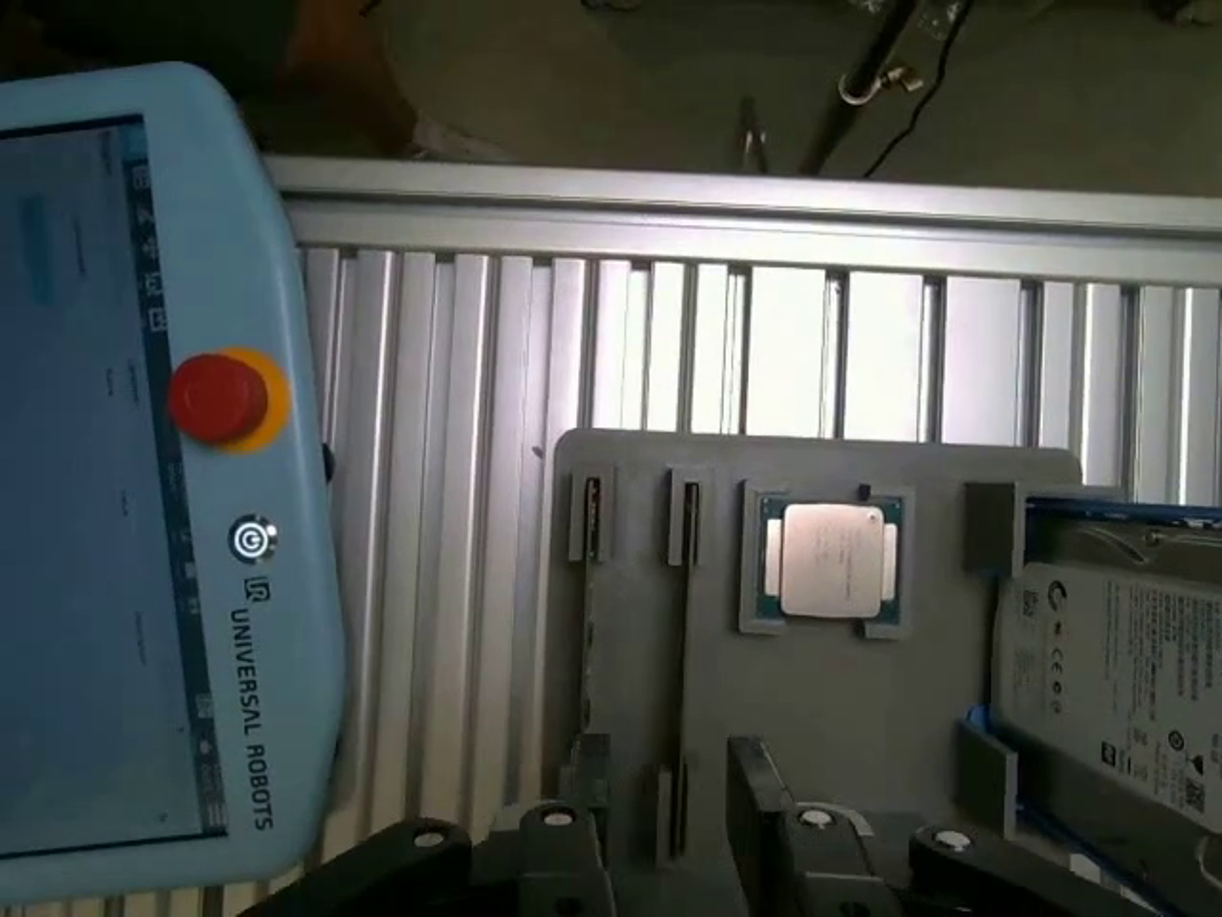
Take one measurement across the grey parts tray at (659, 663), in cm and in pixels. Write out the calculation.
Actual size ≈ 17.2 cm
Edge pixels: (547, 668), (985, 686)
Size in the image = √((985 − 547)² + (686 − 668)²) = 438 px
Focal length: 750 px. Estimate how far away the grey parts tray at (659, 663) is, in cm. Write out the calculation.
Distance from the camera = focal length × actual size ÷ size in the image = 750 × 17.2 ÷ 438 = 29.5 cm
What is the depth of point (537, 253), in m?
0.31
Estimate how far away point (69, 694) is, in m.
0.27
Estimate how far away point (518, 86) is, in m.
1.13
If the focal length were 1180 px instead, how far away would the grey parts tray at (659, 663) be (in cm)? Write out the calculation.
Distance from the camera = focal length × actual size ÷ size in the image = 1180 × 17.2 ÷ 438 = 46.3 cm
